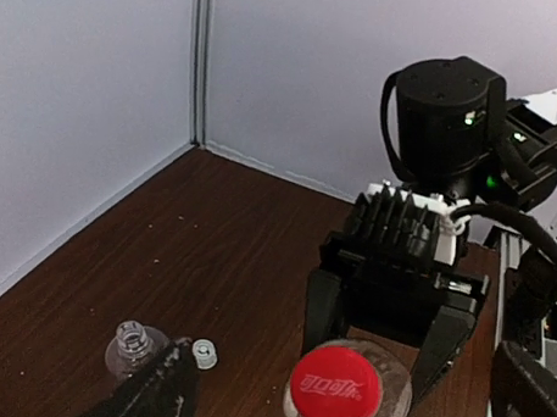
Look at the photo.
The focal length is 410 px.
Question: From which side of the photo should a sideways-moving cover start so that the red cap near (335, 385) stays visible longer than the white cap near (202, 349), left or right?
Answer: Left.

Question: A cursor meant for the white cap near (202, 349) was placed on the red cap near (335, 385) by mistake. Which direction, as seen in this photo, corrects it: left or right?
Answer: Left.

